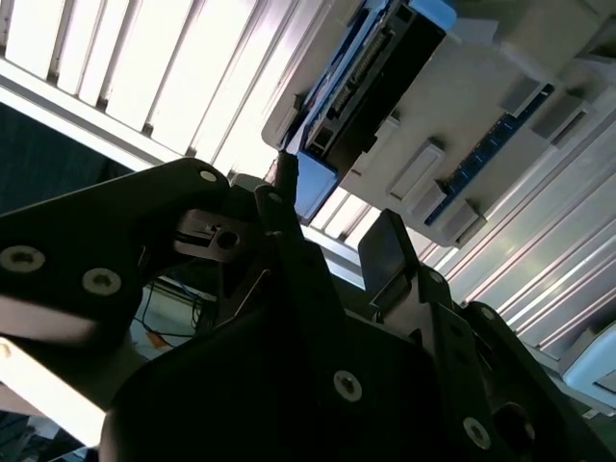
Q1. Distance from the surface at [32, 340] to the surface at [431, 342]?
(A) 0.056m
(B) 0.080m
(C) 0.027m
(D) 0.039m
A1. (B)

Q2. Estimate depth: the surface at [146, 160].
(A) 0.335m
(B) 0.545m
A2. (A)

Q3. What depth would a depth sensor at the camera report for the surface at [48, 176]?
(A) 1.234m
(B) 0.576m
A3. (A)

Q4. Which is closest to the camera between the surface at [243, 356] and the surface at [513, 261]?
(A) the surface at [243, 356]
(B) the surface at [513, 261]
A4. (A)

